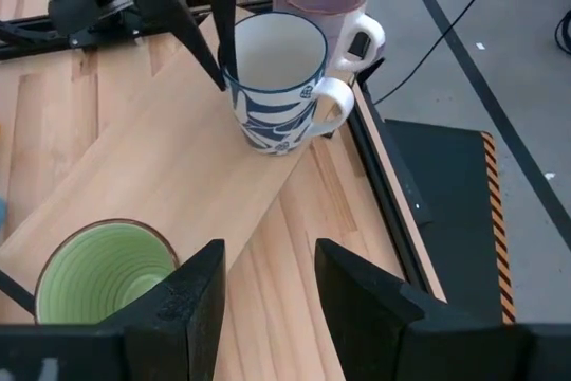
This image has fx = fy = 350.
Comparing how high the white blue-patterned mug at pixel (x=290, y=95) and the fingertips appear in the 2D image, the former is higher.
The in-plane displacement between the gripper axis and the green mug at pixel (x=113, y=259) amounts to 103mm left and 77mm down.
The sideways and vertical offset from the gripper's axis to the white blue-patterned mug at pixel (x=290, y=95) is 27mm right and 33mm up.
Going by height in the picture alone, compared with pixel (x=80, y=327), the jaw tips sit higher.
